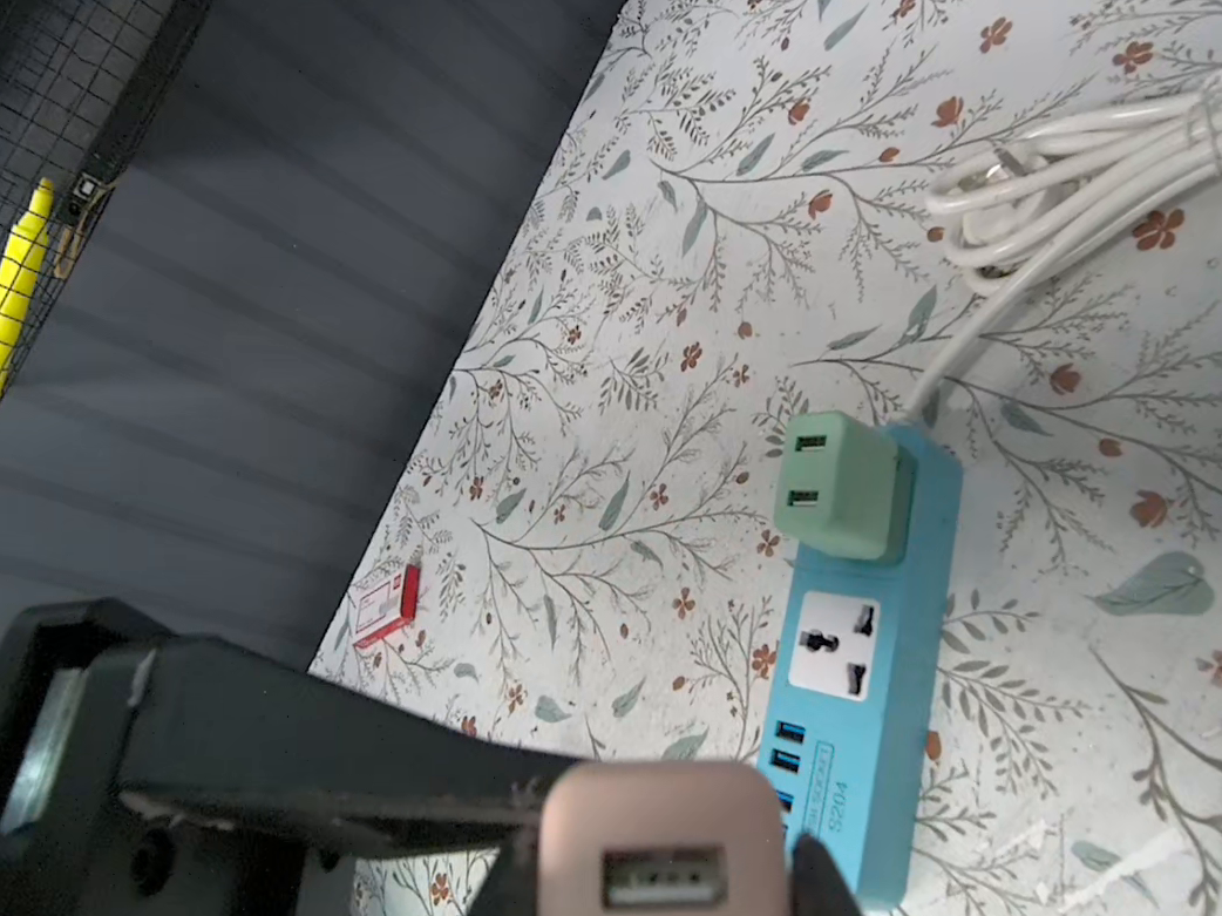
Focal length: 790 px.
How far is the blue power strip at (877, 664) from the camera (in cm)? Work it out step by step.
Actual span: about 5.6 cm
Edge pixels: (780, 651), (935, 673)
Apparent span = sqrt((935 - 780)^2 + (673 - 651)^2) = 157 px
Depth = focal length * actual span / apparent span = 790 * 5.6 / 157 = 28.2 cm
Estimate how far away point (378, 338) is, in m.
0.667
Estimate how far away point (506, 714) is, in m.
0.458
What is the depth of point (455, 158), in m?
0.672
